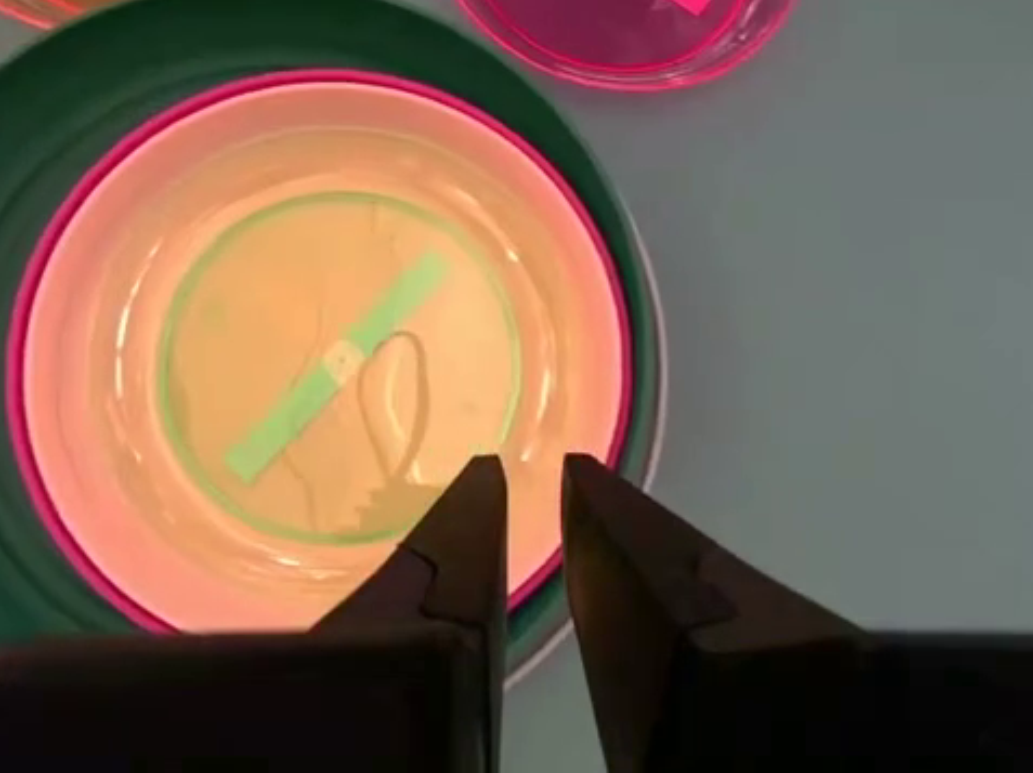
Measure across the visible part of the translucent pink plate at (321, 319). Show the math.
Real span ≈ 19.7 cm
Edge pixels: (11, 378), (623, 316)
Apparent span = sqrt((623 - 11)^2 + (378 - 316)^2) = 615 px
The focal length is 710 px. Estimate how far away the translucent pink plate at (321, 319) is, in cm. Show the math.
Distance from the camera = focal length * real span / apparent span = 710 * 19.7 / 615 = 22.7 cm
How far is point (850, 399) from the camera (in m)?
0.27
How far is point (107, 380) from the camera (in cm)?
22.4
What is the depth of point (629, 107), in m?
0.29
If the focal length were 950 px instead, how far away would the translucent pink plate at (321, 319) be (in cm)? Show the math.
Distance from the camera = focal length * real span / apparent span = 950 * 19.7 / 615 = 30.4 cm
